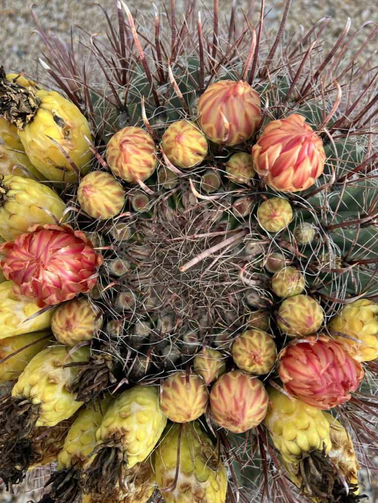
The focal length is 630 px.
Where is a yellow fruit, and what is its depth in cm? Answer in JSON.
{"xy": [61, 133], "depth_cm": 25.6}
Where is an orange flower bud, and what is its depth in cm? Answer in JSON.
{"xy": [319, 372], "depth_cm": 23.3}
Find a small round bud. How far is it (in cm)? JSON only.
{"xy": [75, 321], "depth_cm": 25.4}
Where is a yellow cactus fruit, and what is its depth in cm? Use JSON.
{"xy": [125, 437], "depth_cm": 24.3}
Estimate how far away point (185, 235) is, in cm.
25.4
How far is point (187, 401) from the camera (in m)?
0.247
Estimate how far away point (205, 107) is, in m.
0.245
